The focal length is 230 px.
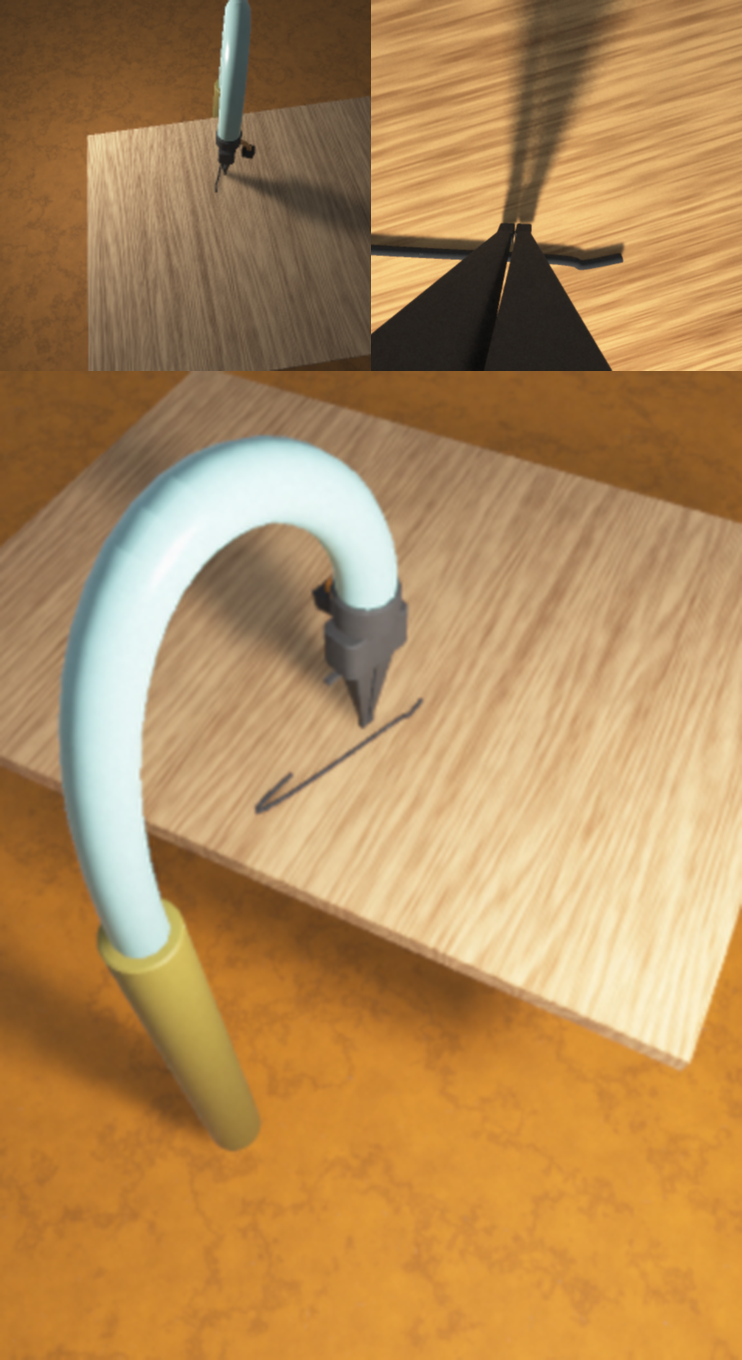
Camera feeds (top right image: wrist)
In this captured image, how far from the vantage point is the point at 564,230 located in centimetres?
15.9

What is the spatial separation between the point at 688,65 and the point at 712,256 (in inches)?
5.34

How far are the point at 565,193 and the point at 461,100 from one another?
0.089 m

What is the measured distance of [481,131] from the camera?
142mm

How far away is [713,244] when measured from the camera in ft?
0.582

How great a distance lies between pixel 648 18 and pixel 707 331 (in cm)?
23.0

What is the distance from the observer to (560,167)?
15.3 cm

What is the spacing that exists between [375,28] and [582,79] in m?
0.127

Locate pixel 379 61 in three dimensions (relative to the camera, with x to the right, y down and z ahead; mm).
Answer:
(-106, -74, 128)

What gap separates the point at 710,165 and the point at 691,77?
61 millimetres

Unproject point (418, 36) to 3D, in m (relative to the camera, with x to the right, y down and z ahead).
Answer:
(-0.083, -0.089, 0.129)

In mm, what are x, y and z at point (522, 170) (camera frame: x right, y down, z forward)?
(-23, -10, 149)

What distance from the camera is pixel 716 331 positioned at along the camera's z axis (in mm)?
189

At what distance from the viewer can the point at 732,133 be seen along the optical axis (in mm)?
167

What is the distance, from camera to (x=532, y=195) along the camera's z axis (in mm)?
153

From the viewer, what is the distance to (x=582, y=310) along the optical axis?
17.1cm

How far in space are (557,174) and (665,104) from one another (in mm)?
85

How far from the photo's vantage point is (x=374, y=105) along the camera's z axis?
0.131 m
